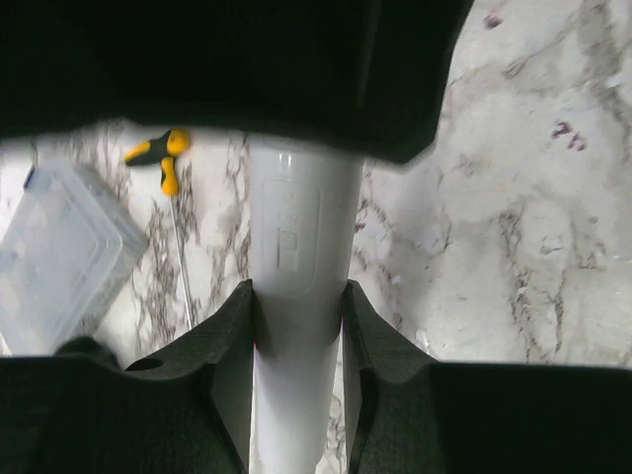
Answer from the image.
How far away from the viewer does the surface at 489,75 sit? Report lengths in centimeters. Approx. 23.6 cm
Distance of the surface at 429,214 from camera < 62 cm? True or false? True
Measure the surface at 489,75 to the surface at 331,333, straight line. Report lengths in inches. Approx. 8.5 in
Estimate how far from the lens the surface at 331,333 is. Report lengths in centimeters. Approx. 9.4 cm
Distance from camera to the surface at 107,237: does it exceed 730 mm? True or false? False
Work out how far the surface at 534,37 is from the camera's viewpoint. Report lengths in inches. Approx. 8.9 in
